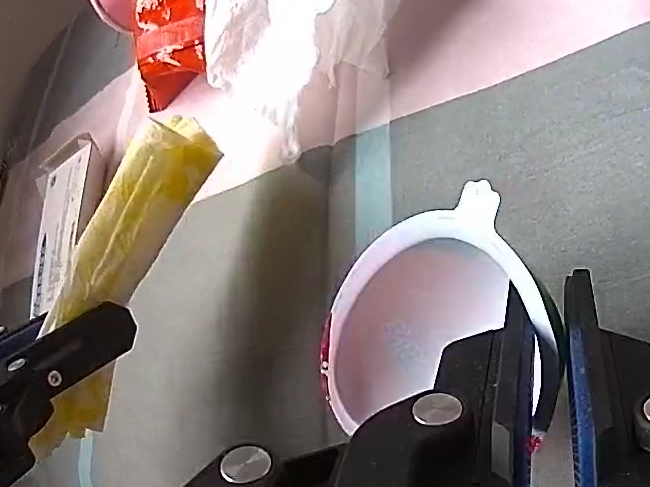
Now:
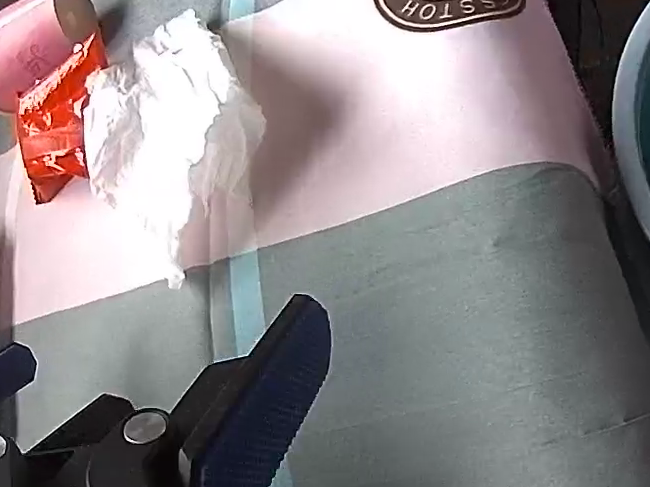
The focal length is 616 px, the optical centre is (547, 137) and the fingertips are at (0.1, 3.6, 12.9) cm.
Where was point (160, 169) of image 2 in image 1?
[285, 44]
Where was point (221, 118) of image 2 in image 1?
out of view
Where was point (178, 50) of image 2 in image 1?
out of view
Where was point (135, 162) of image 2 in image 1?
[258, 47]
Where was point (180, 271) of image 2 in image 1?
[299, 152]
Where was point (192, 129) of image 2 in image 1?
out of view
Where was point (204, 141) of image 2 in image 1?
out of view
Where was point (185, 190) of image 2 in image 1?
[310, 44]
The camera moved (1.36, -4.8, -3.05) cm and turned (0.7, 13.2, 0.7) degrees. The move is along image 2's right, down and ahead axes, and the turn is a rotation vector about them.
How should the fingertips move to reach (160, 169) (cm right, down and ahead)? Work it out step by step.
In image 1: (285, 44)
Lens distortion: too large to triangulate
Depth ≈ 23.4 cm
Right of the camera ≈ -17.2 cm
Down from the camera ≈ 1.4 cm
Offset = (right, down, depth) − fingertips = (-17.2, 1.4, 23.4) − (0.1, 3.6, 12.9) = (-17.3, -2.2, 10.5) cm
Between the fingers? no
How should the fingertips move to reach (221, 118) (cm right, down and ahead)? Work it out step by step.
In image 1: out of view, so can't triangulate
Depth ≈ 20.4 cm
Right of the camera ≈ -12.0 cm
Down from the camera ≈ -0.7 cm
Offset = (right, down, depth) − fingertips = (-12.0, -0.7, 20.4) − (0.1, 3.6, 12.9) = (-12.1, -4.3, 7.5) cm
Between the fingers? no
